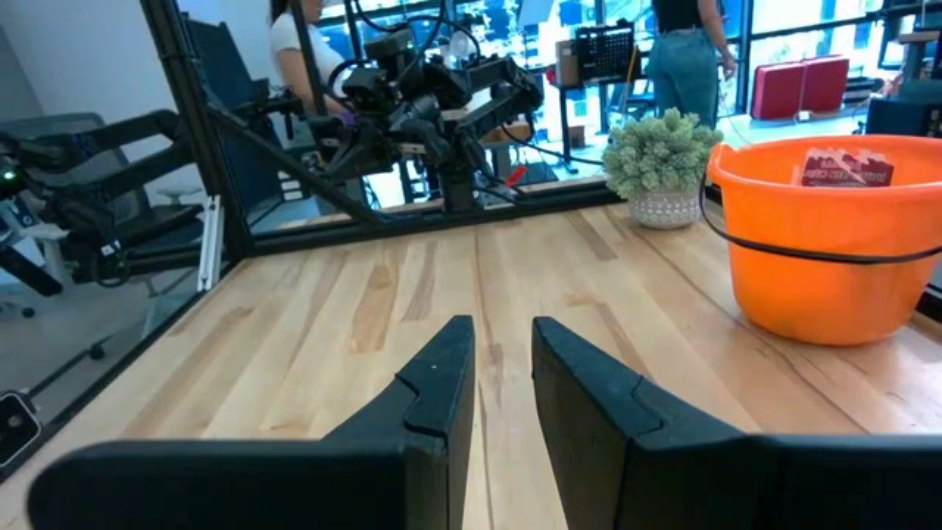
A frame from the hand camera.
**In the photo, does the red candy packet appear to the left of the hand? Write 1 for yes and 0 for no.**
0

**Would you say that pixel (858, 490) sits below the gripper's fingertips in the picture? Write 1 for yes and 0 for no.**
1

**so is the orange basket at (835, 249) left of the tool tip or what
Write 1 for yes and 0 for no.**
0

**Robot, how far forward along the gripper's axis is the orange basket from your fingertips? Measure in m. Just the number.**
0.195

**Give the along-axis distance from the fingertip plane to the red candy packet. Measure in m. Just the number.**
0.313

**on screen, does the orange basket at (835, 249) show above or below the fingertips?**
above

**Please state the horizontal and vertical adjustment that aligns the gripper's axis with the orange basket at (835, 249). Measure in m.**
0.226 to the right / 0.044 down

